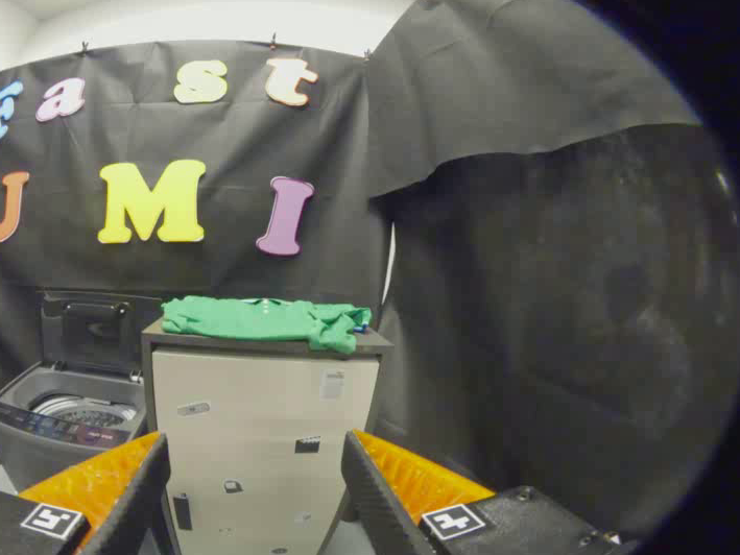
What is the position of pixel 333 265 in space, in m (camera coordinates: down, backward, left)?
(-0.047, -1.141, 0.123)

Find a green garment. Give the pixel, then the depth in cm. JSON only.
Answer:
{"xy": [264, 320], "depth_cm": 52.6}

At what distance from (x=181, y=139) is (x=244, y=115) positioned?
245 mm

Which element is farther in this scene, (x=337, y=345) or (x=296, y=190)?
(x=296, y=190)

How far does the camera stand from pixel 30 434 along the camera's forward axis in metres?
0.29

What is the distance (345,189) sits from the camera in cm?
113.9

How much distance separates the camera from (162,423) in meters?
0.41

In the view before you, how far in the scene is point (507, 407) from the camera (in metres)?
0.69

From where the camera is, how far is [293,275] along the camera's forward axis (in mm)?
1123

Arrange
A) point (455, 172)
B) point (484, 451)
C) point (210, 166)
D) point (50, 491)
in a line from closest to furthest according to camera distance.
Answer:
point (50, 491) < point (484, 451) < point (455, 172) < point (210, 166)

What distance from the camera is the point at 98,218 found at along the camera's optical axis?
81.3cm

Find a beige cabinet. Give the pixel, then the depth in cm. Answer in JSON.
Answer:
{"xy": [257, 448], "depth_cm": 47.4}

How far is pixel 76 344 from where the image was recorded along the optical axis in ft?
1.89

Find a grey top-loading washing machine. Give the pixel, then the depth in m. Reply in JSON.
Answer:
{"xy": [61, 428], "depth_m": 0.353}

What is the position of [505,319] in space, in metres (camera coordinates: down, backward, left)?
(0.099, -0.721, -0.319)

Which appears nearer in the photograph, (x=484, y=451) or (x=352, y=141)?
(x=484, y=451)

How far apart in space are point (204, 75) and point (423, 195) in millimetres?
921

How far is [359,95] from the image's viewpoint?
1.15 m

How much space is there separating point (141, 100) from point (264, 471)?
1.33 meters

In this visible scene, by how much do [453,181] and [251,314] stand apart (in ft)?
2.13
